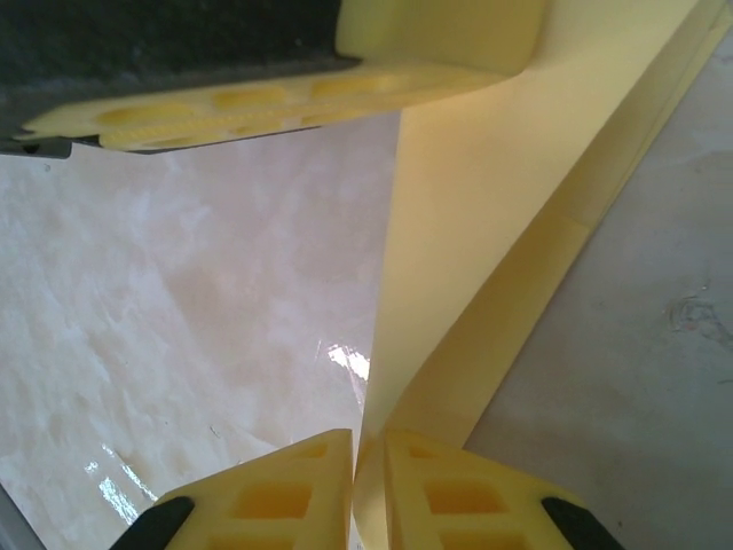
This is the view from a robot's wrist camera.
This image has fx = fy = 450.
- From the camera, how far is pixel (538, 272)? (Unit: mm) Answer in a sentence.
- From the lens, pixel (538, 272) is about 87 mm away.
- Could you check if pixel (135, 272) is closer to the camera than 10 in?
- Yes
